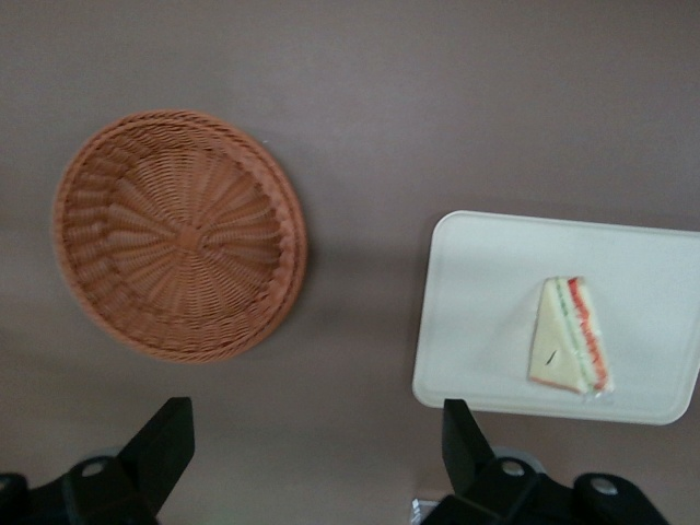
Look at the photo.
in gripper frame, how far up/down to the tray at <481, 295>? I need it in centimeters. down by 4.7
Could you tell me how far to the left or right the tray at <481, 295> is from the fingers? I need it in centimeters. right by 18.1
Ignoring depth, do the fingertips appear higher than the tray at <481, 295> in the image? no
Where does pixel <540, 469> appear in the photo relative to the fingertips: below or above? below
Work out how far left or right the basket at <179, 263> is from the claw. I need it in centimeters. left by 20.3
